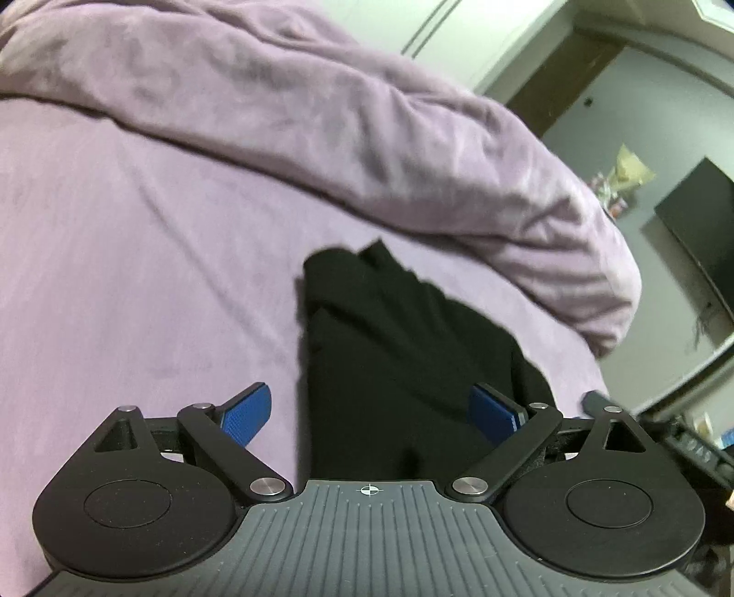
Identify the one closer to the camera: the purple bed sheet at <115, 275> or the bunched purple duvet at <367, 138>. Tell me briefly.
The purple bed sheet, it seems.
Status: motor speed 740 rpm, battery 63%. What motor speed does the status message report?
The reported motor speed is 740 rpm.
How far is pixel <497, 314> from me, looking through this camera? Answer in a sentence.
The camera is 41.1 centimeters from pixel <497, 314>.
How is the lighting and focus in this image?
Soft indoor light, slightly soft focus
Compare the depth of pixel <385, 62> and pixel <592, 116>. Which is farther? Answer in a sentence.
Pixel <592, 116> is the more distant one.
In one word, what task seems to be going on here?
Folding
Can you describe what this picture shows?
A gripper with two dark jaws and blue pads is held over a bed with purple bedding, where a piece of black fabric lies, with a room tilted in the background.
